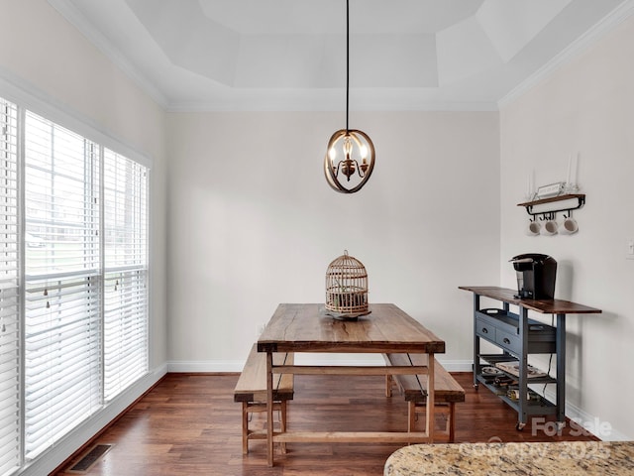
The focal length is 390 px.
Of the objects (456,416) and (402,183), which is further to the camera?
(402,183)

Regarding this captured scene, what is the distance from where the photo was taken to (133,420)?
9.13 ft

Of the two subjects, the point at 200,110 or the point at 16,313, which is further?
the point at 200,110

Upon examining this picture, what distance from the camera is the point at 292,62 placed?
3.30 m

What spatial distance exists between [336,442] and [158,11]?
3053mm

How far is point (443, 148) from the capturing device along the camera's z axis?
3.78 m

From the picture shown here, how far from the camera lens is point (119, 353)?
2.87 m

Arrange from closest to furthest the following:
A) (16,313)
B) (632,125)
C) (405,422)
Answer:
(16,313) → (632,125) → (405,422)

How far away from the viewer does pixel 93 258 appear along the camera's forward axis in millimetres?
2555

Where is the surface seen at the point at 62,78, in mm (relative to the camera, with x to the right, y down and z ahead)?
(-1456, -911, 2209)

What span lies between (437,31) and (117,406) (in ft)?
12.5

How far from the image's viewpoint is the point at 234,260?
3742mm

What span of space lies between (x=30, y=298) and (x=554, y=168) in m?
3.50

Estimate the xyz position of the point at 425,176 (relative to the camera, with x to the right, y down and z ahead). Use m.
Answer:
(1.06, -0.61, 3.78)

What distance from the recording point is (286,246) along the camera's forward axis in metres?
3.76

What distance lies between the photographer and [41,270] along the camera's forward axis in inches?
80.7

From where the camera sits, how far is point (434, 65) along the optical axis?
3.33 meters

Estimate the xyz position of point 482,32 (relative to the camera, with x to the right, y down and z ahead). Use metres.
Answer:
(1.28, -1.59, 2.98)

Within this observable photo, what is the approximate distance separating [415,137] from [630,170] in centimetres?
185

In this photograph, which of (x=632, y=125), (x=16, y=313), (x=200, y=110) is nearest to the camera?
(x=16, y=313)

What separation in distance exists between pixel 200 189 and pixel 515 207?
2.95 metres

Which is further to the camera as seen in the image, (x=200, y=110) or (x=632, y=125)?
(x=200, y=110)

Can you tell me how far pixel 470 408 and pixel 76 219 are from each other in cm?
306
